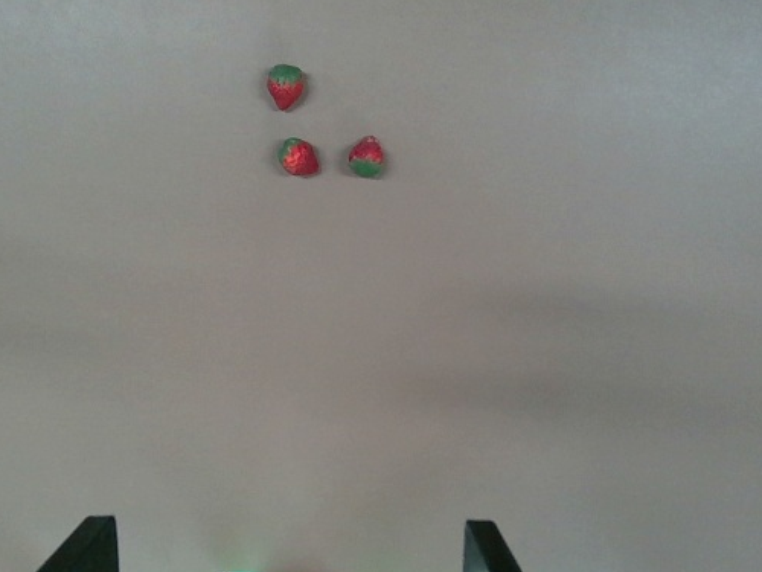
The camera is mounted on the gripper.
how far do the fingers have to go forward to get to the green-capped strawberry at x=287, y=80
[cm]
38

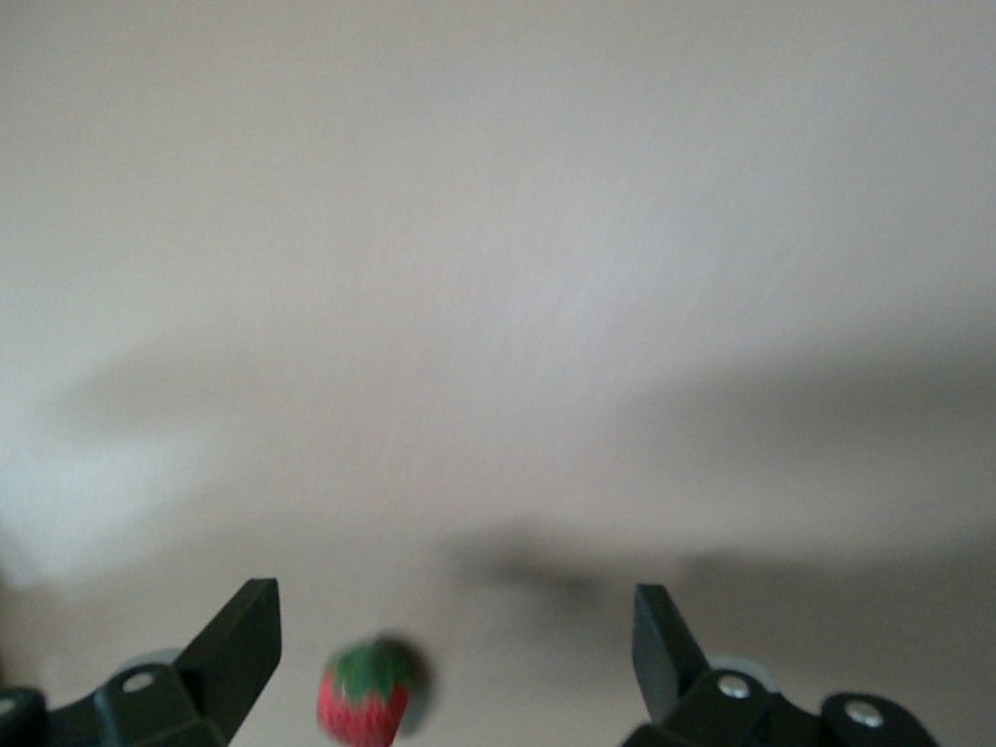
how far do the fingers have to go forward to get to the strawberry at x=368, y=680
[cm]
4

